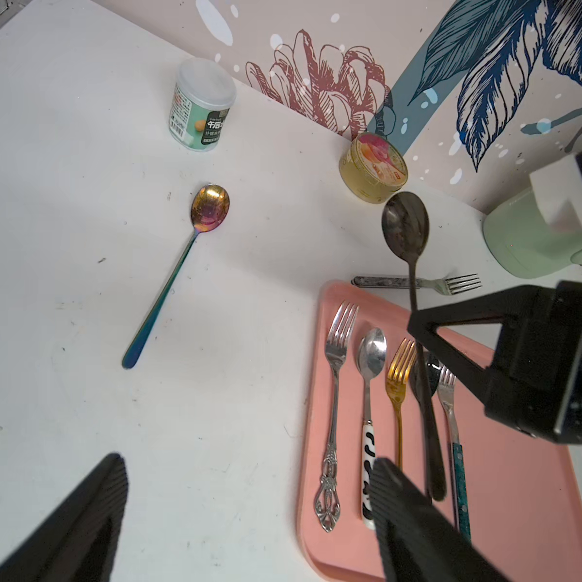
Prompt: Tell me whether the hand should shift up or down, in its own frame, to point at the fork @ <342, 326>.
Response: down

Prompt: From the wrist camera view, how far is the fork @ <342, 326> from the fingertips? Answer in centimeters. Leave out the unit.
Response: 29.4

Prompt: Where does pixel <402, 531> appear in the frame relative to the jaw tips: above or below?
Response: below

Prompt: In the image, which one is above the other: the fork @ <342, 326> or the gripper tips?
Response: the fork @ <342, 326>

